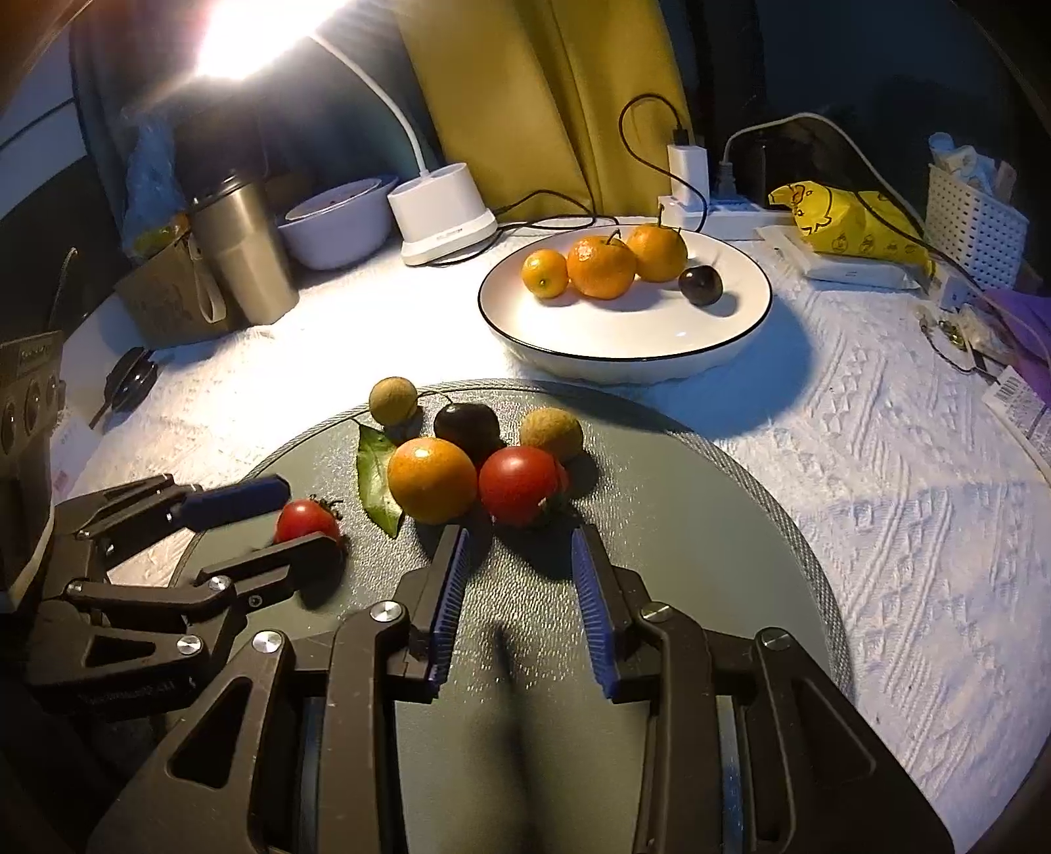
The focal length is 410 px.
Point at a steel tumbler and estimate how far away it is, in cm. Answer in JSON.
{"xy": [244, 249], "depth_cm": 29.0}
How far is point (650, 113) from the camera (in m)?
0.28
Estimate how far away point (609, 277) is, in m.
0.23
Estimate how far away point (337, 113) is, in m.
0.36
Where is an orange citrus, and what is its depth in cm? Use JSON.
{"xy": [432, 481], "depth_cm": 14.0}
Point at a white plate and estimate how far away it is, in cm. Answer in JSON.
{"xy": [624, 359], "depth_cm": 16.6}
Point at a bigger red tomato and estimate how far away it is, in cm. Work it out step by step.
Location: (517, 484)
Edge pixels: (488, 512), (548, 452)
Apparent span = √((548 - 488)² + (512 - 452)²) = 85 px
Actual span ≈ 3.0 cm
Depth = focal length · actual span / apparent span = 410 · 3.0 / 85 = 14.5 cm
